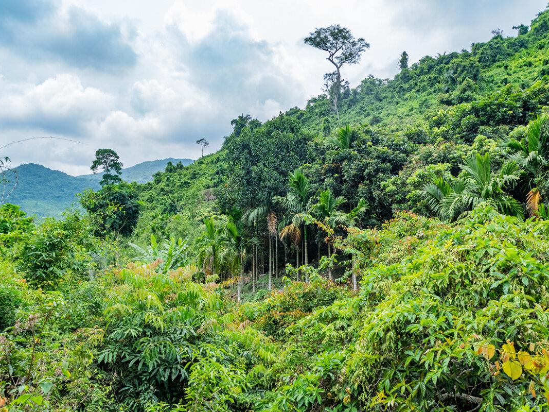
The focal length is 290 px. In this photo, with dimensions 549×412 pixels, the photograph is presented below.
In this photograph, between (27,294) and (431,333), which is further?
(27,294)

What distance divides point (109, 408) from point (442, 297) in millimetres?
4801

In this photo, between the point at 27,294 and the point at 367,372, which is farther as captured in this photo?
the point at 27,294

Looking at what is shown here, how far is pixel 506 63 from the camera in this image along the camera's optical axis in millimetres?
28285

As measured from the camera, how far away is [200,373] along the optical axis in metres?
3.54

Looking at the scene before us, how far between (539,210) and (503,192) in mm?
1274

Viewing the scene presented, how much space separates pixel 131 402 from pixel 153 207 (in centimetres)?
3303

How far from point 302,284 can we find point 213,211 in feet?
57.7

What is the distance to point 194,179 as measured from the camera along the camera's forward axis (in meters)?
39.0

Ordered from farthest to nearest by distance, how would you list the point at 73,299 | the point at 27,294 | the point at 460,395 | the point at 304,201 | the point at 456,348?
the point at 304,201 → the point at 73,299 → the point at 27,294 → the point at 460,395 → the point at 456,348

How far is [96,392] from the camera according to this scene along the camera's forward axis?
397 cm

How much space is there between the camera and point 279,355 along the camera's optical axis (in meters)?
5.17

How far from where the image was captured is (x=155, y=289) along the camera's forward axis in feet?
18.5

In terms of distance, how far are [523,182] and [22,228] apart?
1504cm

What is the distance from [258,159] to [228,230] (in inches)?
177

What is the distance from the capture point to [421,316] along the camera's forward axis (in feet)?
8.79

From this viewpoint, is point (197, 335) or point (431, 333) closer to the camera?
point (431, 333)

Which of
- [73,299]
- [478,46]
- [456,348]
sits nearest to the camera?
[456,348]

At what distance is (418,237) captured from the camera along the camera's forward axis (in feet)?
20.6

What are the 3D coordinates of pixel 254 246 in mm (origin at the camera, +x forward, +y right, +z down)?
(18413, -1286, 2622)

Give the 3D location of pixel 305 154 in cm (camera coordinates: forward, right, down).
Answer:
(1680, 184, -304)

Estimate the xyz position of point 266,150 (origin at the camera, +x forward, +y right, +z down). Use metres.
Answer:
(16.63, -0.45, -3.21)

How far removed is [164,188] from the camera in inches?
1515
